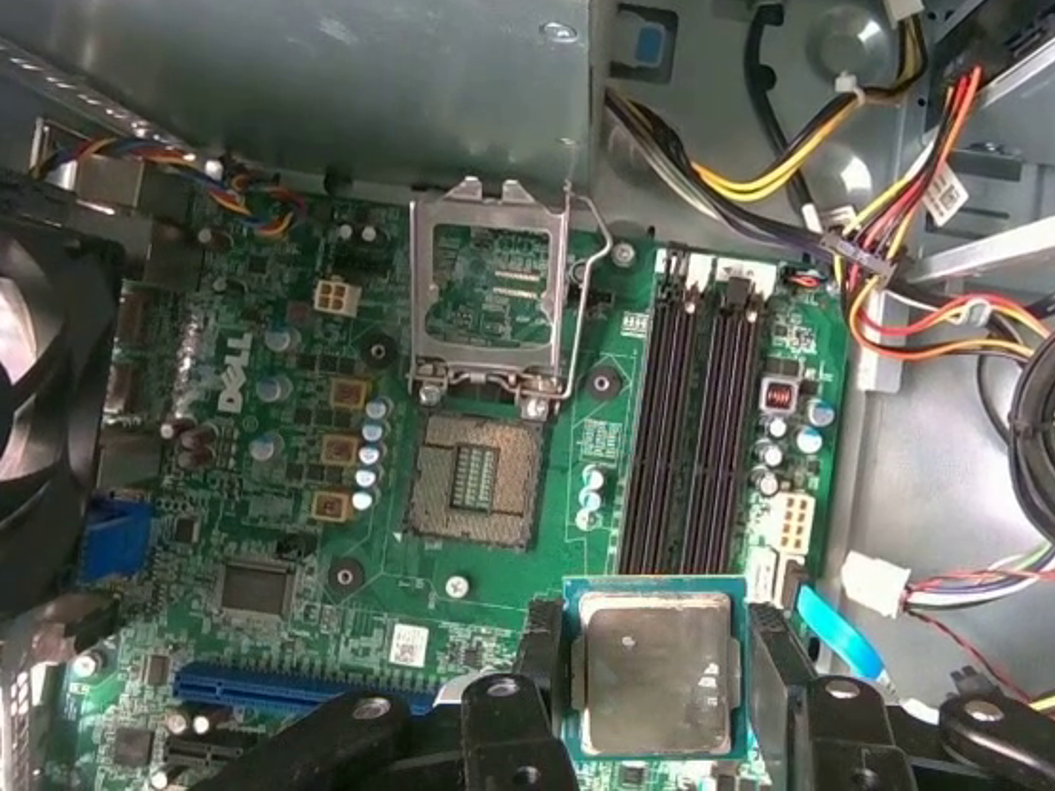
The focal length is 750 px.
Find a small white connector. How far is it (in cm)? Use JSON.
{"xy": [875, 583], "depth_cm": 24.5}
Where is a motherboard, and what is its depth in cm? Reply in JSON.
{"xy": [351, 507], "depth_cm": 24.4}
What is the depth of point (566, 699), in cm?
14.1
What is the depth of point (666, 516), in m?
0.243
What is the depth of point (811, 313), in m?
0.252
